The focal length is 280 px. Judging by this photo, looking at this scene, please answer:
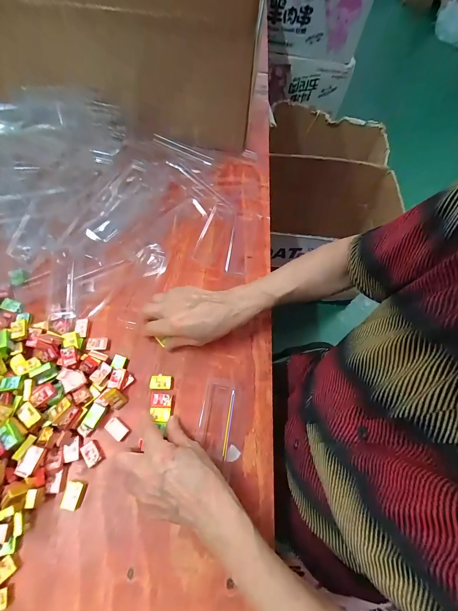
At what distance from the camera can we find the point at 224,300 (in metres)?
0.34

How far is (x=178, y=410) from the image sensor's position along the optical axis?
0.36 metres

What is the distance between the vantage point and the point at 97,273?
418mm

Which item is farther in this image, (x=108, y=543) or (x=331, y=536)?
(x=331, y=536)

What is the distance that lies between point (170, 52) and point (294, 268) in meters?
0.40

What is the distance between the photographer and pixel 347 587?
347 millimetres

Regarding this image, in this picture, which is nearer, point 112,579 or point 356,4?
point 112,579

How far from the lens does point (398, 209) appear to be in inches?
47.25

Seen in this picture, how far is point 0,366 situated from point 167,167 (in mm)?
403

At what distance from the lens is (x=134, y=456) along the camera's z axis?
292 millimetres

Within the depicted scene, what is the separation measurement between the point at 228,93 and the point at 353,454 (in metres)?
0.63

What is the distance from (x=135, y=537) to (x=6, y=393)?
0.22 m

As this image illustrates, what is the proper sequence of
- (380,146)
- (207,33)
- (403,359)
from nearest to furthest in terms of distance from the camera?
(403,359)
(207,33)
(380,146)

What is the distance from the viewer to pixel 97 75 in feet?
1.66

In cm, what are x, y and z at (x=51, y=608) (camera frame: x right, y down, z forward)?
(-17.3, 29.6, 27.6)

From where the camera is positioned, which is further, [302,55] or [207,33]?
[302,55]

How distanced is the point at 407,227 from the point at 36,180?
1.702 feet

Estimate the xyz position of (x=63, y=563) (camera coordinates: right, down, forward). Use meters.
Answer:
(-0.170, 0.264, 0.290)

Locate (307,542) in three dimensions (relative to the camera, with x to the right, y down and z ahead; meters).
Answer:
(0.104, 0.317, 0.378)

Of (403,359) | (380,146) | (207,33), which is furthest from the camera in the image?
(380,146)

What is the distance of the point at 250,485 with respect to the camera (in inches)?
12.81

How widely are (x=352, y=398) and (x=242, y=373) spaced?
142 mm

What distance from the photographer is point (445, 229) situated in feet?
0.78
